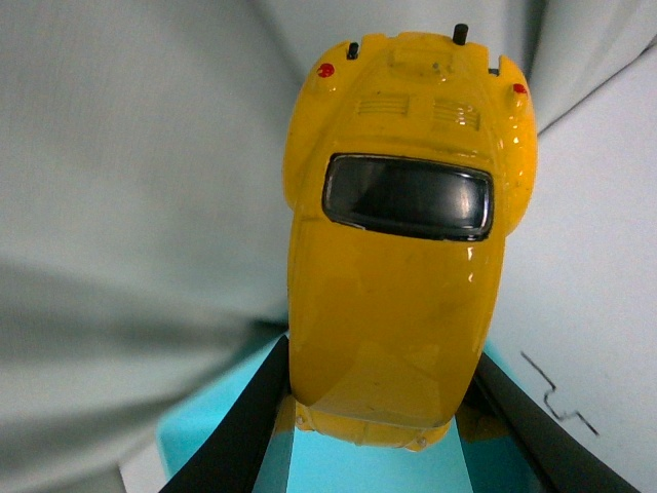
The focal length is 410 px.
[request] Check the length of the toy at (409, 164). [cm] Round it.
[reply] 8 cm.
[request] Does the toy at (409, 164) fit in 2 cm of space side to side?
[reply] nope
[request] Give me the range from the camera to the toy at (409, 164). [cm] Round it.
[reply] 7 cm or so.
